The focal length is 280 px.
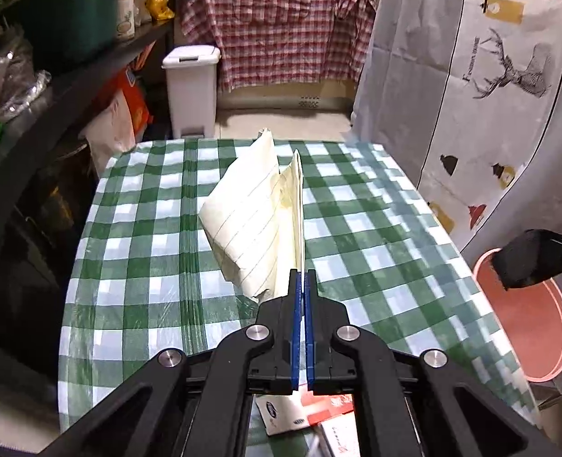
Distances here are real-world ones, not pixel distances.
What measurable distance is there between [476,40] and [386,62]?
457 millimetres

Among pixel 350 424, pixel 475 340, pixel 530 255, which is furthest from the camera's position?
pixel 475 340

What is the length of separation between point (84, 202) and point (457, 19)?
101.1cm

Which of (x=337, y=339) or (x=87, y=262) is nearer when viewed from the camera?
(x=337, y=339)

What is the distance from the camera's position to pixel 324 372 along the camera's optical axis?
0.225ft

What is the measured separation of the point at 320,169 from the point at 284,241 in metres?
0.312

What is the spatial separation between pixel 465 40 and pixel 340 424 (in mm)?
804

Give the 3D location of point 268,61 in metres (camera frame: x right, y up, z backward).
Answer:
(-0.063, 0.685, -1.013)

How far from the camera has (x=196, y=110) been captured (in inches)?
36.47

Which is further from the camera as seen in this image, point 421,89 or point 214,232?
point 421,89

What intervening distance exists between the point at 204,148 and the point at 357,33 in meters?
0.970

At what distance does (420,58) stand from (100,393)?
3.320ft

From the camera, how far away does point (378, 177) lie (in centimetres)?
42.6

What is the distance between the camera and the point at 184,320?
243 millimetres

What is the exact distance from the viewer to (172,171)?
1.274ft

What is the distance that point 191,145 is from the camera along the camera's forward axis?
438mm

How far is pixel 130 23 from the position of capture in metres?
0.439

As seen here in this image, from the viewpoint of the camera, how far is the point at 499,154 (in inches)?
19.28

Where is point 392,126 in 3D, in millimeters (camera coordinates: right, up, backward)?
(397, 361, -898)

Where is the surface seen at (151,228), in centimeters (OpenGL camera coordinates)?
(-15.6, -0.2, -31.2)

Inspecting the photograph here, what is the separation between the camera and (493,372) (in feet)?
0.678

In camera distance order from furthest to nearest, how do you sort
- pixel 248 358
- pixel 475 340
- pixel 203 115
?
1. pixel 203 115
2. pixel 475 340
3. pixel 248 358

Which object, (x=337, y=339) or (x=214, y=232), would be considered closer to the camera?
(x=337, y=339)
